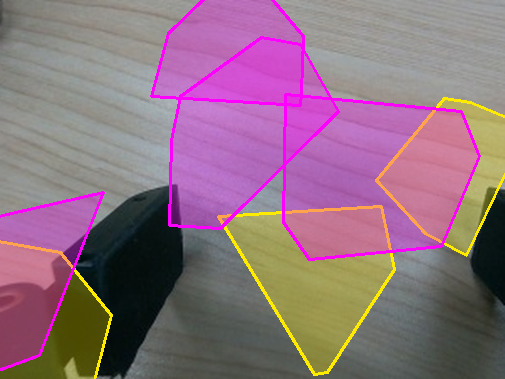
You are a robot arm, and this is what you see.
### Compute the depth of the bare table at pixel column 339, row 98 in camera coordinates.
Approx. 125 millimeters.

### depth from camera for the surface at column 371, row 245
Approx. 100 millimeters.

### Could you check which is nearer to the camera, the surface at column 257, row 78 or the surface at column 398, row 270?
The surface at column 398, row 270.

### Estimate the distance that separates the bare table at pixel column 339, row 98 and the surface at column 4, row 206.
Approx. 112 millimeters.

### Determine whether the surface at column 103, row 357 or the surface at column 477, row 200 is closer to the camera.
The surface at column 103, row 357.

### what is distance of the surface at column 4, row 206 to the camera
Approx. 118 millimeters.

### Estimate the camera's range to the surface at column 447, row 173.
Approx. 108 millimeters.

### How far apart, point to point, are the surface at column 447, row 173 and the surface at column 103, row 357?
Approx. 102 millimeters.

